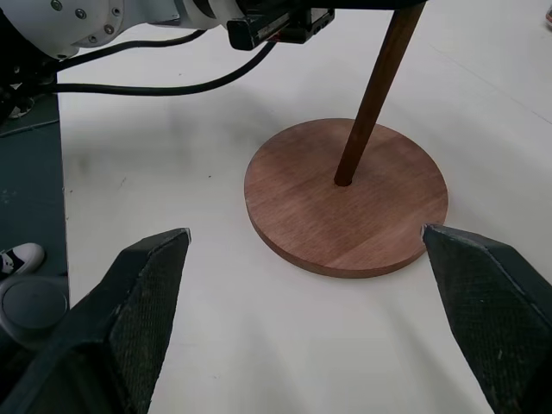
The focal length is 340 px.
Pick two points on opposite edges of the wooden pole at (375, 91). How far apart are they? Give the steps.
Physical size ≈ 1.1 cm
Opposite edges: (367, 88), (386, 96)
Apparent size = √((386 - 367)² + (96 - 88)²) = 21 px
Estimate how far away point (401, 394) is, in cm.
16.7
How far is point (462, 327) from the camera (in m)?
0.08
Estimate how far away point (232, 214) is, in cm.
24.2
